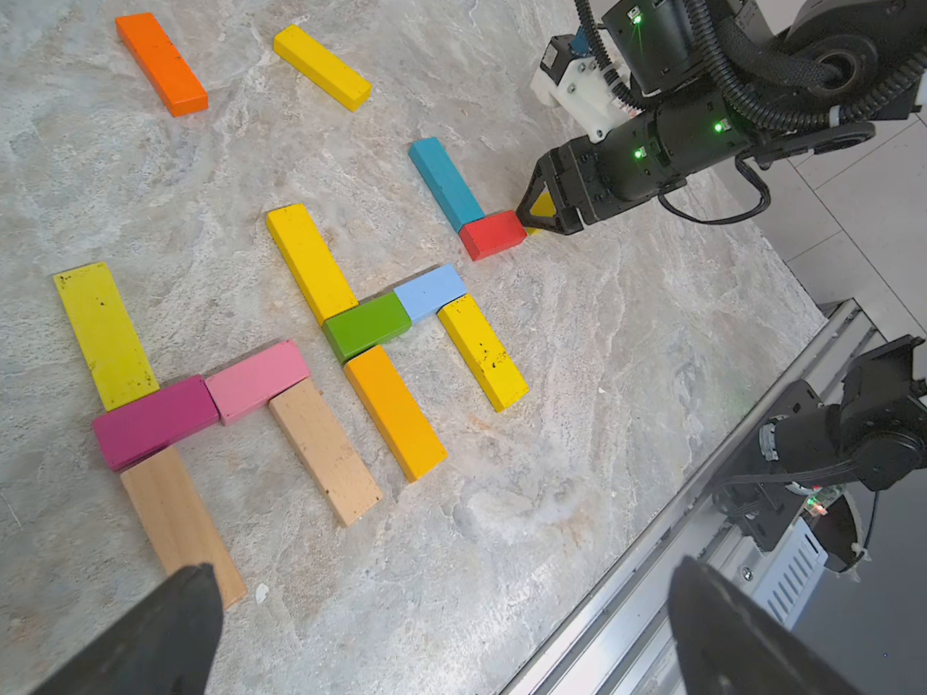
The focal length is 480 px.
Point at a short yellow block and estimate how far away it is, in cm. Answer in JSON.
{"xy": [315, 61], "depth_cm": 44.5}
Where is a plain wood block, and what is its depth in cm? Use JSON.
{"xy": [301, 411], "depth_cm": 31.6}
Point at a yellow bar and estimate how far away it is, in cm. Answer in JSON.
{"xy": [88, 290], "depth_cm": 29.5}
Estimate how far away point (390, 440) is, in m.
0.332
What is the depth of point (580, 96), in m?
0.394
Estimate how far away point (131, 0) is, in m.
0.407
